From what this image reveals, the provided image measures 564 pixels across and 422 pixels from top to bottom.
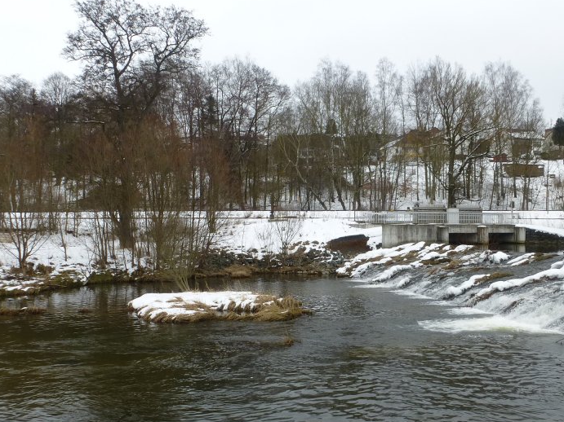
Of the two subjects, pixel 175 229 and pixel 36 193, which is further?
pixel 36 193

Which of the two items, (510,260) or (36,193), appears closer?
(510,260)

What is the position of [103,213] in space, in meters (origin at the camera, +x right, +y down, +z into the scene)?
(-10.47, 0.12, 32.48)

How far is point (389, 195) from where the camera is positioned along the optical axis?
57.0 m

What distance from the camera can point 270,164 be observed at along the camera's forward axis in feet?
178

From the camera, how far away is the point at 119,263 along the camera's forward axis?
31.8m

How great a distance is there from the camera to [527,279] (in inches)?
749

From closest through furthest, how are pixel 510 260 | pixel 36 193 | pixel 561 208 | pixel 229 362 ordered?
pixel 229 362, pixel 510 260, pixel 36 193, pixel 561 208

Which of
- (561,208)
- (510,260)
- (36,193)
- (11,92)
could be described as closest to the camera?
(510,260)

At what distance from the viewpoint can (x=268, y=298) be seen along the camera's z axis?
1904cm

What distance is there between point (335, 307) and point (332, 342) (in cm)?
594

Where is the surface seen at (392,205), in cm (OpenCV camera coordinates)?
(1103, -50, 5701)

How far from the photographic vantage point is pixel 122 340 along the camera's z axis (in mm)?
14615

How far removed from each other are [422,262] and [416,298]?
762 centimetres

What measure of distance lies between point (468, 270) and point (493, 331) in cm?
942

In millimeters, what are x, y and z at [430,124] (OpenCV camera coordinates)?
(12923, -7552, 50018)

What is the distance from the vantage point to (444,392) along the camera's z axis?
9643mm

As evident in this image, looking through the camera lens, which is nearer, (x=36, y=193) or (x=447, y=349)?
(x=447, y=349)

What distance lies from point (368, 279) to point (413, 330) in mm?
14588

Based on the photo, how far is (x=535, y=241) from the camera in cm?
4022

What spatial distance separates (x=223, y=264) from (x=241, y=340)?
20.3 metres

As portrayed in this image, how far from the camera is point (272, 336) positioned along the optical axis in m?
14.8

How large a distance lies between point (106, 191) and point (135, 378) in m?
21.9
